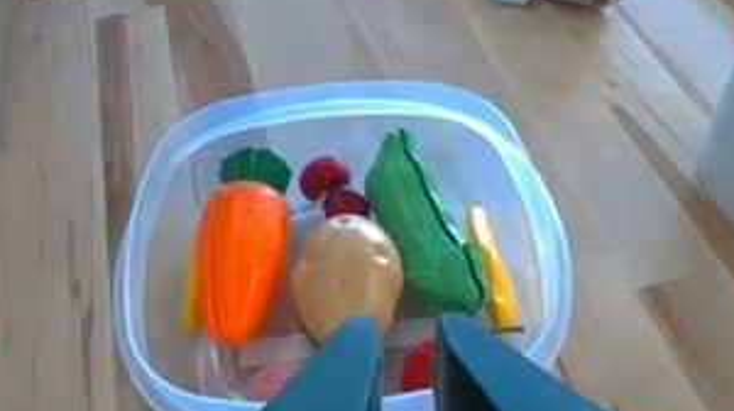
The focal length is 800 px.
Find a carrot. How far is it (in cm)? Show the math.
Position in the image: (240, 250)
Edge pixels: (196, 248), (287, 248)
Apparent span = 287 - 196 = 91 px
Physical span ≈ 4.1 cm
Depth = focal length · physical span / apparent span = 800 · 4.1 / 91 = 36.0 cm
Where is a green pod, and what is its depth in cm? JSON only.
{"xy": [417, 223], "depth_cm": 35.1}
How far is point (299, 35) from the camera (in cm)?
51.2
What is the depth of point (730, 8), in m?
0.504
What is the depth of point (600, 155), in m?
0.419
